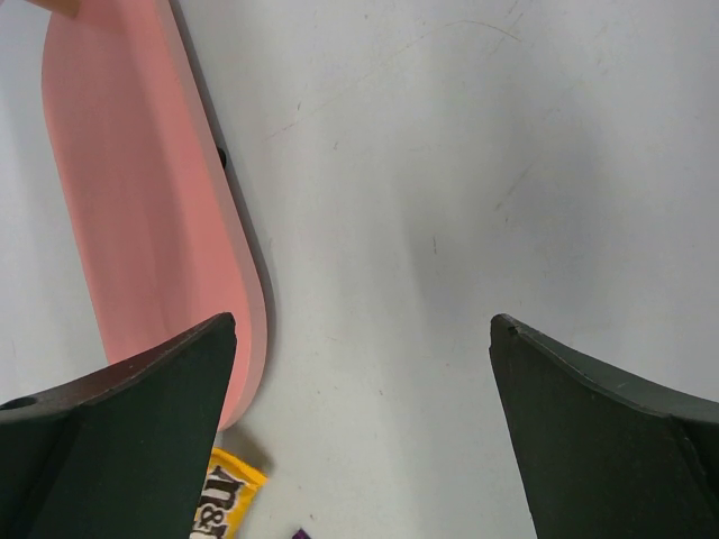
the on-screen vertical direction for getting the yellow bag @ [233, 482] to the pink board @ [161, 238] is up
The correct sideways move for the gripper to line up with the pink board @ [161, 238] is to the left.
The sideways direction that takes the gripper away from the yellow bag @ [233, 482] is right.
